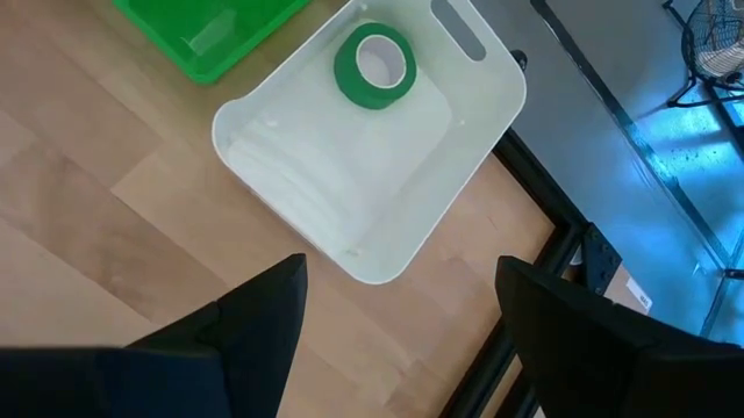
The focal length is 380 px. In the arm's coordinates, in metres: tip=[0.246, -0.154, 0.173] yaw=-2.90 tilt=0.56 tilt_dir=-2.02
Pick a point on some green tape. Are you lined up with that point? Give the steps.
Green tape: at (374, 64)
Spot straight below the gripper: (290, 247)
Error right in the image ≈ 0.059 m
Error up in the image ≈ 0.142 m
Image right, in the arm's axes = (cos(yaw), sin(yaw)) = (cos(-2.90), sin(-2.90)) = (-0.971, -0.239)
Image up, in the arm's axes = (-sin(yaw), cos(yaw)) = (0.239, -0.971)
Move = error right × image right + error up × image up = 0.059 × (-0.971, -0.239) + 0.142 × (0.239, -0.971) = (-0.023, -0.152) m
Goal = tip + move = (0.246, -0.154) + (-0.023, -0.152) = (0.223, -0.306) m
Distance to move = √((-0.023)² + (-0.152)²) = 0.154 m
Lined up (within 0.02 m)? 0.154 ≥ 0.02, so no
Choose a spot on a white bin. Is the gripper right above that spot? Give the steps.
White bin: at (291, 199)
Spot straight below the gripper: (290, 247)
Error right in the image ≈ -0.001 m
Error up in the image ≈ 0.036 m
Image right, in the arm's axes = (cos(yaw), sin(yaw)) = (cos(-2.90), sin(-2.90)) = (-0.971, -0.239)
Image up, in the arm's axes = (-sin(yaw), cos(yaw)) = (0.239, -0.971)
Move = error right × image right + error up × image up = -0.001 × (-0.971, -0.239) + 0.036 × (0.239, -0.971) = (0.010, -0.035) m
Goal = tip + move = (0.246, -0.154) + (0.010, -0.035) = (0.256, -0.189) m
Distance to move = √(0.010² + (-0.035)²) = 0.036 m
Lined up (within 0.02 m)? 0.036 ≥ 0.02, so no
